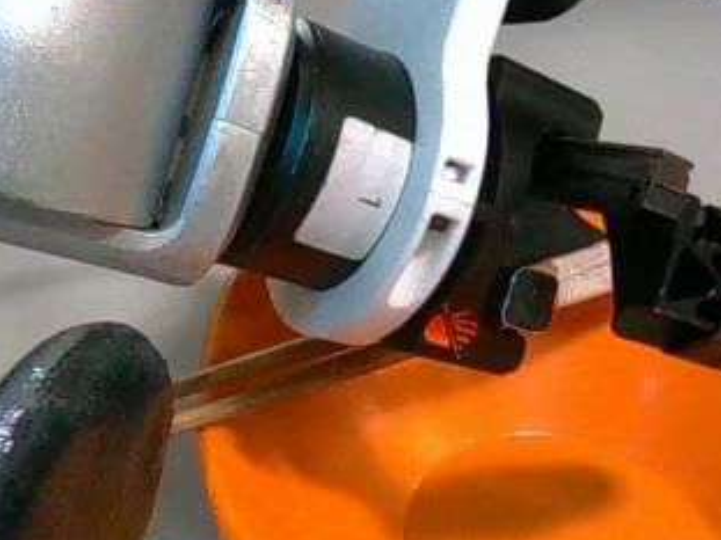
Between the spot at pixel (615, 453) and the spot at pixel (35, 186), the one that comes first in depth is the spot at pixel (35, 186).
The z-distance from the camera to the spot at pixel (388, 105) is 6.1 in.
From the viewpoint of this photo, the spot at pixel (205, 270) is 5.9 in away.
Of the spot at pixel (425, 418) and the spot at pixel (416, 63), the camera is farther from the spot at pixel (425, 418).
